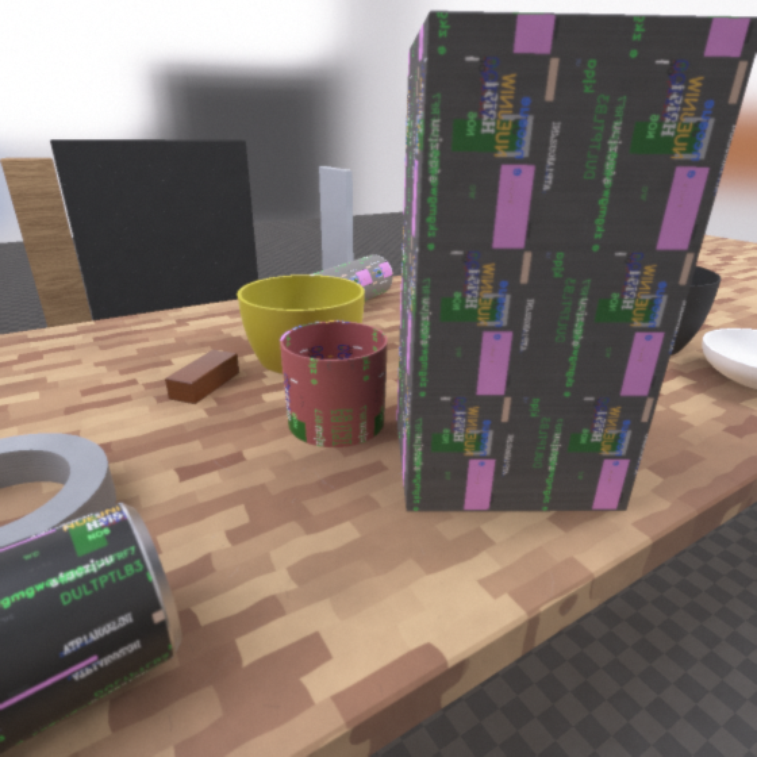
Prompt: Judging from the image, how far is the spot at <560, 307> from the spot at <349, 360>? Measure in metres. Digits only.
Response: 0.138

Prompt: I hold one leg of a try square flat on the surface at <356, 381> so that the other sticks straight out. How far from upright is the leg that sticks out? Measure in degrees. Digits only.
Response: 89

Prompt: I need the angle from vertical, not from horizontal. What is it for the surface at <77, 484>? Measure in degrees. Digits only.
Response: 90

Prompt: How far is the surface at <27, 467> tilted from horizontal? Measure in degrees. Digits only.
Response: 90

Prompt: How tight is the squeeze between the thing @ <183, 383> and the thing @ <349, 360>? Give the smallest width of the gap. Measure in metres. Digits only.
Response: 0.079

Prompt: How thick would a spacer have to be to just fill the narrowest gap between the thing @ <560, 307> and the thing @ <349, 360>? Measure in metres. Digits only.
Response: 0.008

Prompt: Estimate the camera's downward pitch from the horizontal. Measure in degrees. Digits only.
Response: 26

